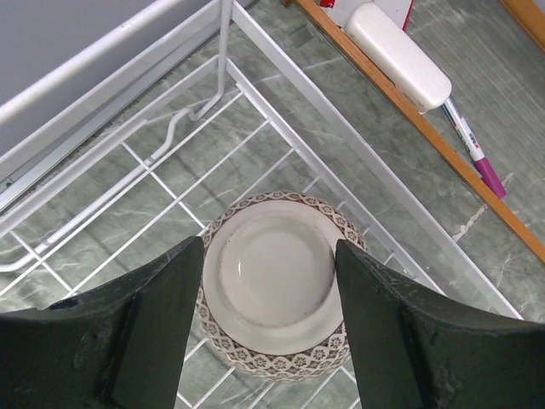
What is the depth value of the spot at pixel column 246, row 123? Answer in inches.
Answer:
It's 10.9 in away.
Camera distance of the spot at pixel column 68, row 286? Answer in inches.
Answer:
Approximately 9.5 in.
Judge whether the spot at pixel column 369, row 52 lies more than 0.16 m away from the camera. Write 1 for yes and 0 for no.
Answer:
1
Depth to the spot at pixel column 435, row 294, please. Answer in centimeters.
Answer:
Around 8.8 cm.
